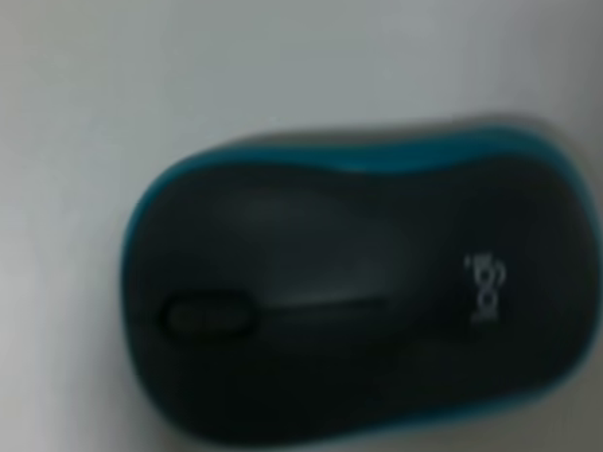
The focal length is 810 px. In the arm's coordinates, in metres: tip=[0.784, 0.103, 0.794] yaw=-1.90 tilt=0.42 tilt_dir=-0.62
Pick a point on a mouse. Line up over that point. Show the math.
Mouse: at (329, 289)
Where the gripper would land: (273, 327)
Error right in the image ≈ 0.012 m
Error up in the image ≈ 0.008 m
Image right, in the arm's axes = (cos(yaw), sin(yaw)) = (cos(-1.90), sin(-1.90)) = (-0.323, -0.946)
Image up, in the arm's axes = (-sin(yaw), cos(yaw)) = (0.946, -0.323)
Move = error right * image right + error up * image up = 0.012 * (-0.323, -0.946) + 0.008 * (0.946, -0.323) = (0.004, -0.014) m
Target = tip + move = (0.784, 0.103) + (0.004, -0.014) = (0.788, 0.089) m
Length of the move = sqrt(0.004^2 + (-0.014)^2) = 0.015 m
Already lined up (within 0.02 m)? 0.015 < 0.02, so yes
